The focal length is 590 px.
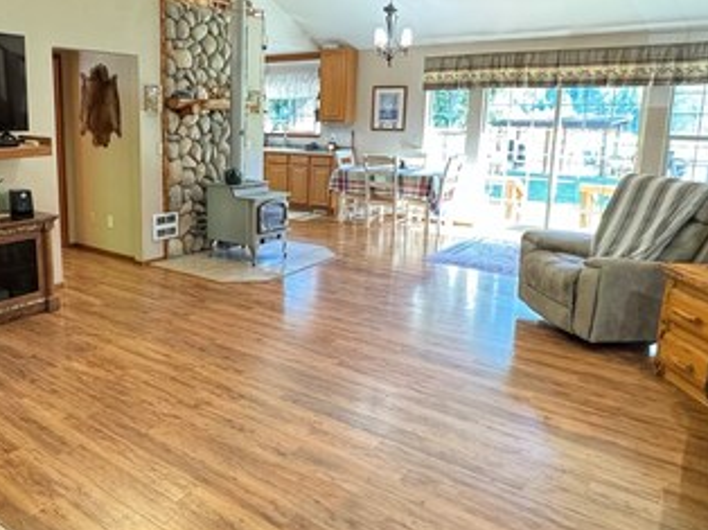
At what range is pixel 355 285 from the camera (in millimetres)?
4956

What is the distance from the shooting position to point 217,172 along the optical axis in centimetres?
569

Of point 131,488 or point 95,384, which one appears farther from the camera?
point 95,384

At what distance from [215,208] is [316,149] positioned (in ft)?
10.5

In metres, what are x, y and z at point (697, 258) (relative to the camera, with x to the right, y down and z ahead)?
(1.90, -0.07, 3.83)

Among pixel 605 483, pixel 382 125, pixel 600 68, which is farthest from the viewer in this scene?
pixel 382 125

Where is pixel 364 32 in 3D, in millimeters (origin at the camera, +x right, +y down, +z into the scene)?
(83, -3116, 7759)

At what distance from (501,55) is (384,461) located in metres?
6.15

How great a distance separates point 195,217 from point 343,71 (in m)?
3.85

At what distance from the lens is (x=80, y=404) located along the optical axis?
2687 millimetres

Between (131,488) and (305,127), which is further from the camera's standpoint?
(305,127)

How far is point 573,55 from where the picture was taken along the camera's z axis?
708 centimetres

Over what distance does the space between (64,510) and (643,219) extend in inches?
148

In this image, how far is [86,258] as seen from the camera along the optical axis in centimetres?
525

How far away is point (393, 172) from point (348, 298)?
2589 mm

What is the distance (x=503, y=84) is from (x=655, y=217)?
3.83 m

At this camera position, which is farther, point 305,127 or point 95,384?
point 305,127

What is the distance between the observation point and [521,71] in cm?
734

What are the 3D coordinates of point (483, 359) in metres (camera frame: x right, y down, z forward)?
(0.69, 0.52, 3.63)

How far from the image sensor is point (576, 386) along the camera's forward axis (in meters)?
3.39

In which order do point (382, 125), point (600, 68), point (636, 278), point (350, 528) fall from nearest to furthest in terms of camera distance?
point (350, 528), point (636, 278), point (600, 68), point (382, 125)

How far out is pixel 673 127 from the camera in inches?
273

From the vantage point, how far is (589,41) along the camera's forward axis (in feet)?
23.3
